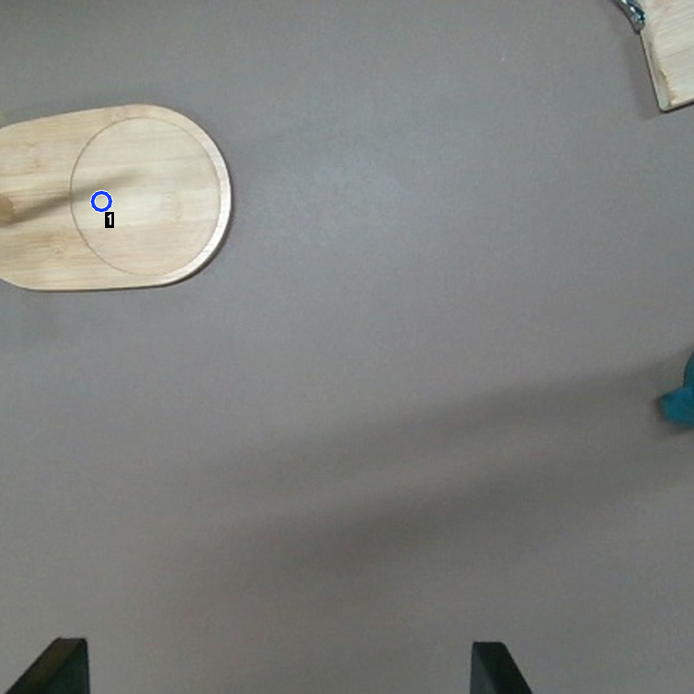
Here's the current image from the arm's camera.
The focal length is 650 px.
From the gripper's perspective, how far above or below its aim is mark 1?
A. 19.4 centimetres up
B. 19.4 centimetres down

A

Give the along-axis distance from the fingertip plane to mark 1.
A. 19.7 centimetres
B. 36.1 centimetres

B

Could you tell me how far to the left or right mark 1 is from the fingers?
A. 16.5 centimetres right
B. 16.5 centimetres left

B

